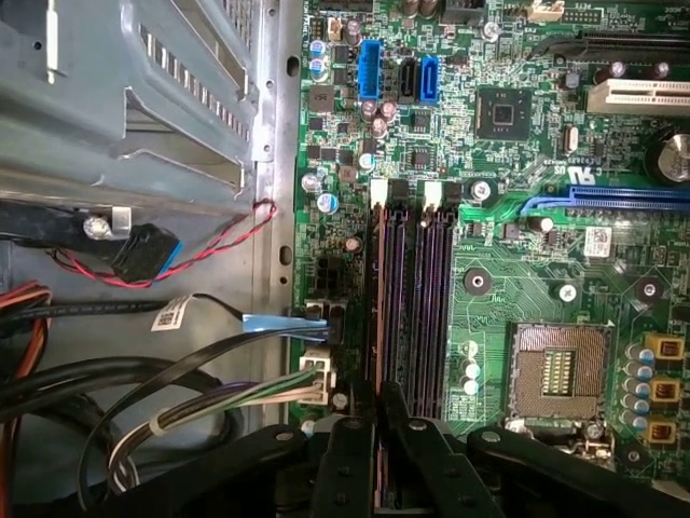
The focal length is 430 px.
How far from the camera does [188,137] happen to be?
0.11m

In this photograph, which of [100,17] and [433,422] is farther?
[433,422]

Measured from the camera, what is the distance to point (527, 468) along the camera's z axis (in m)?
0.09

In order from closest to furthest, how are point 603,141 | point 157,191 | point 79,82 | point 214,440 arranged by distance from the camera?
point 79,82, point 157,191, point 603,141, point 214,440

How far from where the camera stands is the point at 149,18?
88mm

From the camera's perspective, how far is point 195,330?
0.20 metres

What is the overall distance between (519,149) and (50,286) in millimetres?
223

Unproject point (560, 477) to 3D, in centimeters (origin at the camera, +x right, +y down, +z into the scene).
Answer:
(4.4, 4.4, 8.7)

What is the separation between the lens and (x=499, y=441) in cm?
10.5

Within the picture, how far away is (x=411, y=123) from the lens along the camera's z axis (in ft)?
0.59

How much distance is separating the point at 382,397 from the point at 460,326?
0.06 m

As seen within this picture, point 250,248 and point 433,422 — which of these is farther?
point 250,248

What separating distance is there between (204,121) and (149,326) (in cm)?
11.8

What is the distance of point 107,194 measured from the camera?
0.315 ft

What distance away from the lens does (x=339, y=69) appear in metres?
0.18

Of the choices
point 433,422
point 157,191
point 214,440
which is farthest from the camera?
point 214,440

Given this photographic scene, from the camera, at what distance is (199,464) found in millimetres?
92

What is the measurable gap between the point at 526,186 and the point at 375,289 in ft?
0.26

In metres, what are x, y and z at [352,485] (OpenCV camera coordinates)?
(0.001, 0.043, 0.083)

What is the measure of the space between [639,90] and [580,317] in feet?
0.31

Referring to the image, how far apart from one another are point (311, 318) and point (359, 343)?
2.4 cm

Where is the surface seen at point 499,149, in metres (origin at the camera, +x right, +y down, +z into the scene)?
(0.065, -0.048, 0.180)

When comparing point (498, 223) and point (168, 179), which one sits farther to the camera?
point (498, 223)
